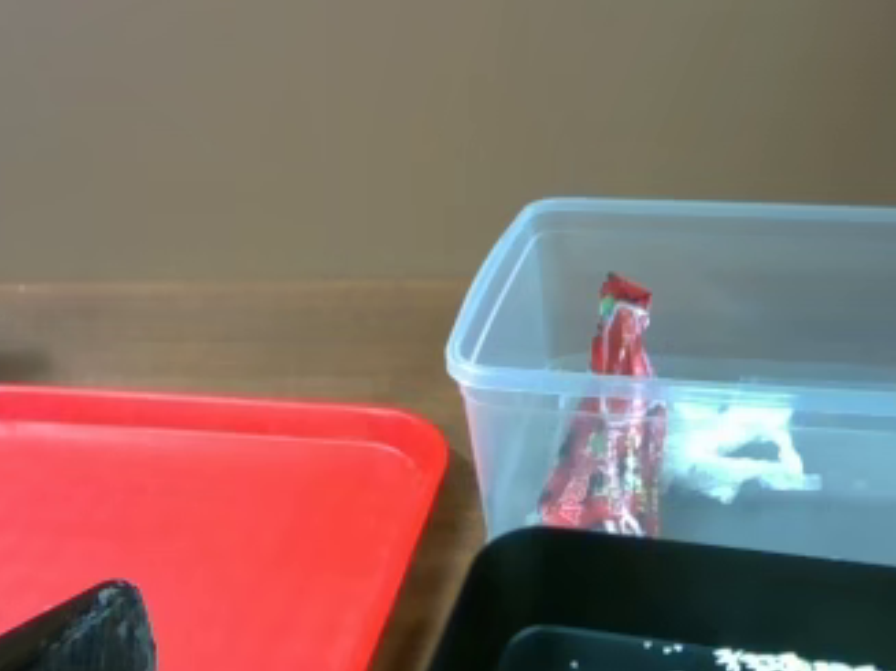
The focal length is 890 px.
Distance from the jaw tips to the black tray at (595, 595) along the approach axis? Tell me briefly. 18.3 centimetres ahead.
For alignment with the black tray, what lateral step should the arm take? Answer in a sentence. It comes to 0.6 centimetres to the right.
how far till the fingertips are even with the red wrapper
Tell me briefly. Something like 19.1 centimetres.
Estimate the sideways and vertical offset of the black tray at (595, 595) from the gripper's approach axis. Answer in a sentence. The gripper should go 0.6 centimetres to the right and 16.5 centimetres down.
